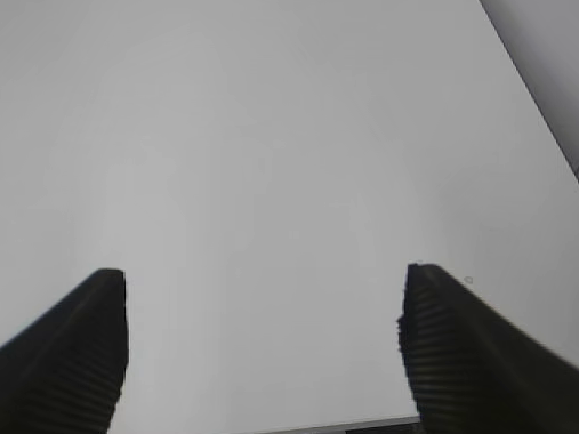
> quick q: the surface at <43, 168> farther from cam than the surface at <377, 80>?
no
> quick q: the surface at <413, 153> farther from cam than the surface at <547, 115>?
no
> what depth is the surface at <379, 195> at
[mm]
The depth is 432 mm.
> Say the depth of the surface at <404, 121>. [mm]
Roughly 477 mm.
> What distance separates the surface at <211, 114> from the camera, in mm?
The camera is 465 mm from the surface at <211, 114>.
